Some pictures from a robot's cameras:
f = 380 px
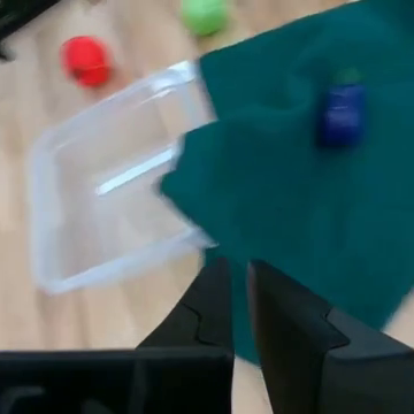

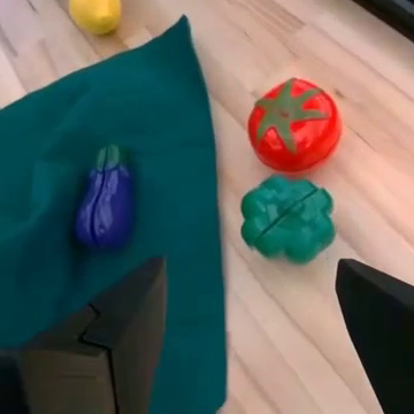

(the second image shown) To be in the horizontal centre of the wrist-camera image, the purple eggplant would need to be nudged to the right.
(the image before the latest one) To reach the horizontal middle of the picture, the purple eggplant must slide left.
